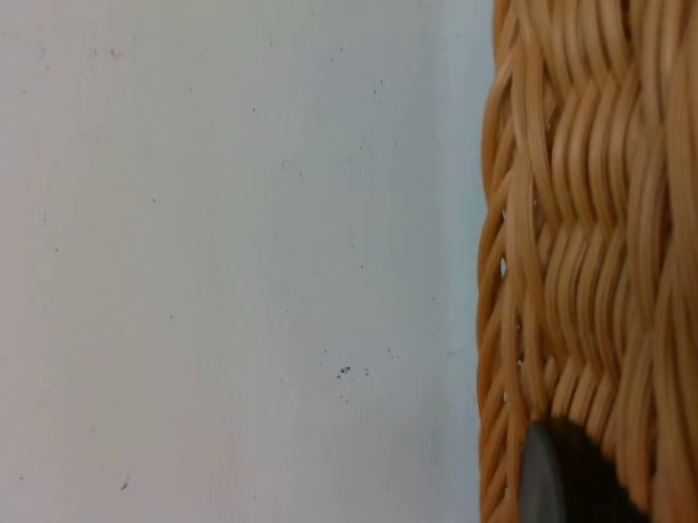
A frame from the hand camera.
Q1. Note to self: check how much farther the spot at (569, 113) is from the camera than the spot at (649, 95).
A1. 2.0 cm behind.

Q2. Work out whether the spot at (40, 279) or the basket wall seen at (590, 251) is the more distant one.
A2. I'd go with the spot at (40, 279).

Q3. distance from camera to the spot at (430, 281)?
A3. Depth: 32.1 cm.

